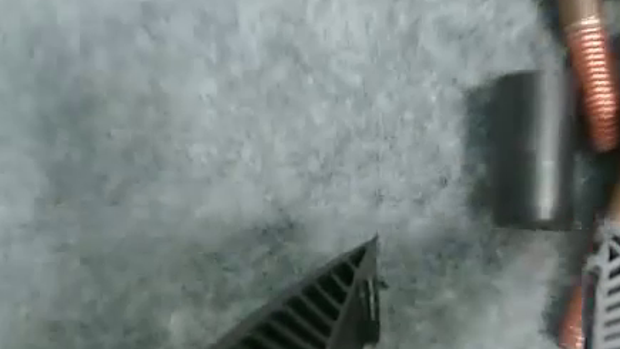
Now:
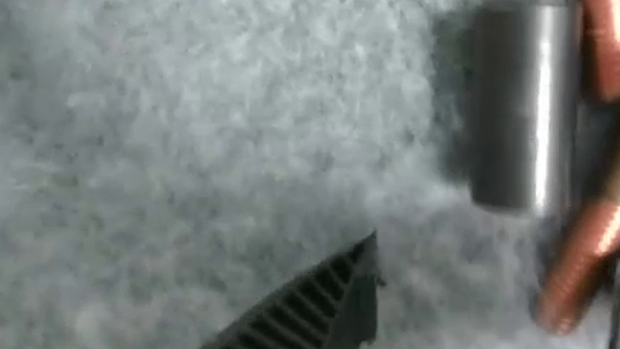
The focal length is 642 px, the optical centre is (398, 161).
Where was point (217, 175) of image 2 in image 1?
[293, 210]
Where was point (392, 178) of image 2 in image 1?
[430, 212]
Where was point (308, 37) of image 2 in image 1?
[372, 107]
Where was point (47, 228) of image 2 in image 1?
[151, 253]
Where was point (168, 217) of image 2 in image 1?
[249, 244]
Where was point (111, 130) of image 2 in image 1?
[215, 174]
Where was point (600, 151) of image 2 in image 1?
[593, 194]
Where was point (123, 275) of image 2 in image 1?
[205, 294]
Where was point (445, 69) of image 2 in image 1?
[472, 129]
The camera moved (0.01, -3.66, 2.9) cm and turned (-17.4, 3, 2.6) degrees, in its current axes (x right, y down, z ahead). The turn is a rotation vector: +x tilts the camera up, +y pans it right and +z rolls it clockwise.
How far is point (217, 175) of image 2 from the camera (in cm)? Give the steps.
Same point in image 1: (293, 210)
Lens distortion: small
With the camera's turn undone = (293, 210) rotated by (17.4, -3, -2.6) degrees = (253, 18)
Shift in y = 18 - 175 = -157 px
Pixels from centre = 18 - 161 = -143 px
Depth = (focal length × move down - pixels from centre × move ahead) / shift = (642 × (-3.66) - (-143) × 2.9) / (-157) = (-2349.72 - (-414.7)) / (-157) = -1935.02 / (-157) = 12.3 cm
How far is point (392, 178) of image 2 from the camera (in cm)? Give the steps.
Same point in image 1: (430, 212)
Lens distortion: small
With the camera's turn undone = (430, 212) rotated by (17.4, -3, -2.6) degrees = (394, 14)
Shift in y = 14 - 178 = -164 px
Pixels from centre = 14 - 161 = -147 px
Depth = (focal length × move down - pixels from centre × move ahead) / shift = (642 × (-3.66) - (-147) × 2.9) / (-164) = (-2349.72 - (-426.3)) / (-164) = -1923.42 / (-164) = 11.7 cm
